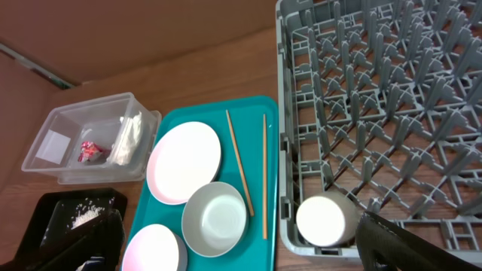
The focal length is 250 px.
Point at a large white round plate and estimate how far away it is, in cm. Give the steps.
Pixel: (184, 159)
Opposite edges: (149, 189), (216, 135)
Apparent span = √((216 − 149)² + (189 − 135)²) = 86 px
True span ≈ 18.5 cm
Distance = focal length × true span ÷ apparent span = 250 × 18.5 ÷ 86 = 53.8 cm
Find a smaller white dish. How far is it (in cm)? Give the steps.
Pixel: (215, 214)
Opposite edges: (191, 197), (237, 242)
Apparent span = √((237 − 191)² + (242 − 197)²) = 64 px
True span ≈ 11.2 cm
Distance = focal length × true span ÷ apparent span = 250 × 11.2 ÷ 64 = 43.8 cm
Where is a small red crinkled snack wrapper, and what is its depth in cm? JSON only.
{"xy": [93, 150], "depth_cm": 64.0}
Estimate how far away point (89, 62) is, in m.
0.800
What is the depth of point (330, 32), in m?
0.516
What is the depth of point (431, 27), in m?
0.430
